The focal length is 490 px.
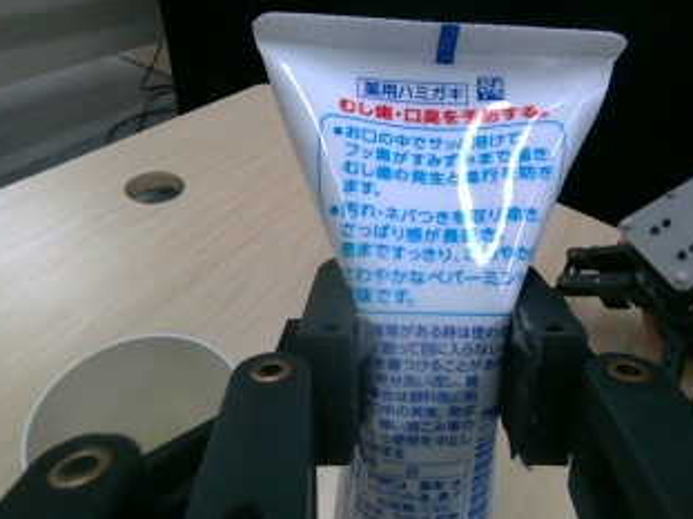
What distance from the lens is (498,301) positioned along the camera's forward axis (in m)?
0.082

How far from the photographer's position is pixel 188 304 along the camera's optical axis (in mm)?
347

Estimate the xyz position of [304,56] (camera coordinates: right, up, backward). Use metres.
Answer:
(-0.007, 0.034, -0.082)

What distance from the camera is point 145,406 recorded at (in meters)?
0.228

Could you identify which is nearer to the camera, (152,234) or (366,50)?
(366,50)

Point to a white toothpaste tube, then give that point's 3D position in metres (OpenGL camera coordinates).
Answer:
(440,172), at (0.016, 0.015, -0.081)

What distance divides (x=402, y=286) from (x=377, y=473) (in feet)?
0.117

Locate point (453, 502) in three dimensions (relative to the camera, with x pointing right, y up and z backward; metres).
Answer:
(0.020, -0.045, -0.088)

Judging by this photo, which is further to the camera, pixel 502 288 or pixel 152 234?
pixel 152 234

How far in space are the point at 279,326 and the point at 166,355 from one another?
13.1 centimetres

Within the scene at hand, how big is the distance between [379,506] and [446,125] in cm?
7.0

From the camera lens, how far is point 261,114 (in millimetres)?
557

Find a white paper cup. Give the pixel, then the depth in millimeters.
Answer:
[125,397], 219 millimeters

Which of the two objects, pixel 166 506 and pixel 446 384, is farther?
pixel 446 384

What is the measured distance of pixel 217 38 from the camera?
4.212 ft

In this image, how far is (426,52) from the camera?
0.262 ft

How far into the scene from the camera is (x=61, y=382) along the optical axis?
0.189m

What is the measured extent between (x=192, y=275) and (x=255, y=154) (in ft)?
0.577

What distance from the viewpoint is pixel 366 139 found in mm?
82
